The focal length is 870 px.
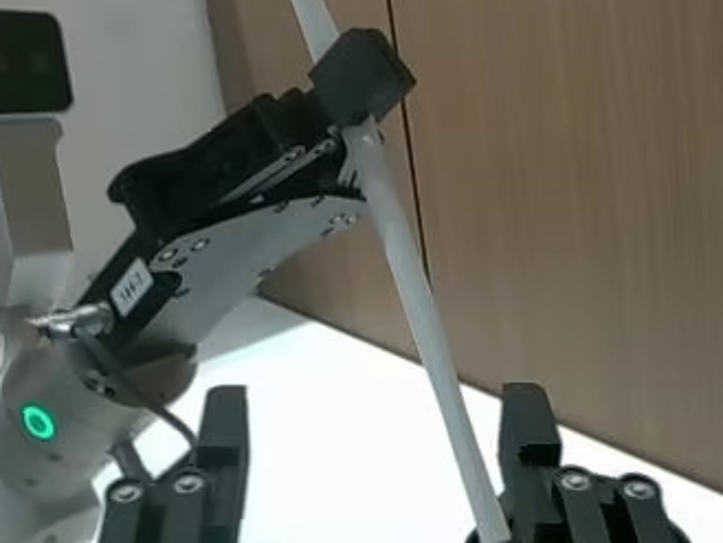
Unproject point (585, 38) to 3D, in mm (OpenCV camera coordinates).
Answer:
(133, -138, 513)

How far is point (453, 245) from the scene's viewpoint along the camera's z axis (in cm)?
69.1

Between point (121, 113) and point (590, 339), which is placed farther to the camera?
point (121, 113)

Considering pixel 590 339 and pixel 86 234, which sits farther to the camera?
pixel 86 234

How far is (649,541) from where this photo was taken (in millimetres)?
142

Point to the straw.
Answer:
(412, 286)

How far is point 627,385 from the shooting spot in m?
0.579

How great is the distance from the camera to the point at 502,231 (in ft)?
2.091

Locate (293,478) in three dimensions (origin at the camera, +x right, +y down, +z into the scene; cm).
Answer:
(-4.9, 14.6, 61.7)

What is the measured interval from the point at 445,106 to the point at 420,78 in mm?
32

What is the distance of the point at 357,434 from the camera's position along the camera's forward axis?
662mm

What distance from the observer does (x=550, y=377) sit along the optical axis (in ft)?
2.106

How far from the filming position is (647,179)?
50.9cm

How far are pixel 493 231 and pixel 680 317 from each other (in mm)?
163

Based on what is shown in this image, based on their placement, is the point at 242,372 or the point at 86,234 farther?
the point at 86,234

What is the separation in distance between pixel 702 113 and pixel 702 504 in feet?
0.769

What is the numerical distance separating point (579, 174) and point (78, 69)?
1.872ft

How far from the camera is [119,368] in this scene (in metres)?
0.290
